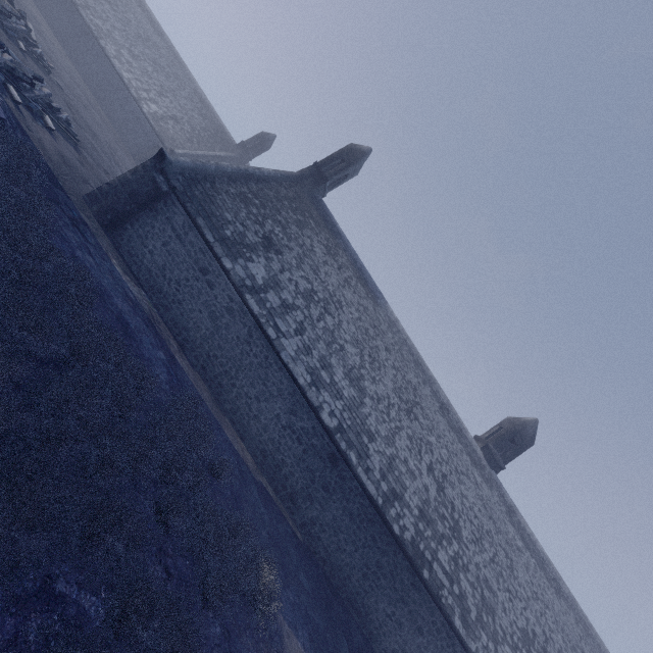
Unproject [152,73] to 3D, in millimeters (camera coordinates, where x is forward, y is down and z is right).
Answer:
(30594, -23662, -16301)

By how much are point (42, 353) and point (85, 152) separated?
14.6 m

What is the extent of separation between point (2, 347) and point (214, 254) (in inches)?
314

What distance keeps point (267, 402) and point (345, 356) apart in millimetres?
4053

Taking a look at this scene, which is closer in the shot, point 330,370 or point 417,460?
point 330,370

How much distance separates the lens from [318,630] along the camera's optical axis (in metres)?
8.77

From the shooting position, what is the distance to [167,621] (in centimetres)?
422

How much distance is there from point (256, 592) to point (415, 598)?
8.38 m

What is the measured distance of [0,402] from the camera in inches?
151

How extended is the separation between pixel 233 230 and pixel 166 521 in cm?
1024

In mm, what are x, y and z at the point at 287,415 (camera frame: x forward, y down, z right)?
(11953, 3268, -1438)

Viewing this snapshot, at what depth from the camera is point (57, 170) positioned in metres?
10.8

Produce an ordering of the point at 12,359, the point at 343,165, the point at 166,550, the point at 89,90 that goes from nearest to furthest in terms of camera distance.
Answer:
the point at 12,359
the point at 166,550
the point at 343,165
the point at 89,90

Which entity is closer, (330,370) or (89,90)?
(330,370)

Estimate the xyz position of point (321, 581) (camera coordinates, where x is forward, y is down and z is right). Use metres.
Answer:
(11.02, 8.59, -0.16)

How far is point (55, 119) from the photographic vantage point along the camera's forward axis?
43.4 feet

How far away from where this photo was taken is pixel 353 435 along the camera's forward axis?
1259 centimetres

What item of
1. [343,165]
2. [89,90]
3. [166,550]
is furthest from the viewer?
[89,90]

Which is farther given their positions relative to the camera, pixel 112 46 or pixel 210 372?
pixel 112 46

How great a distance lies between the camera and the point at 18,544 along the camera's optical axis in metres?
3.20

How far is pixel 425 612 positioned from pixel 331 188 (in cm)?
2051

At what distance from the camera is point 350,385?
1370 cm

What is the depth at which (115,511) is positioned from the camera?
176 inches
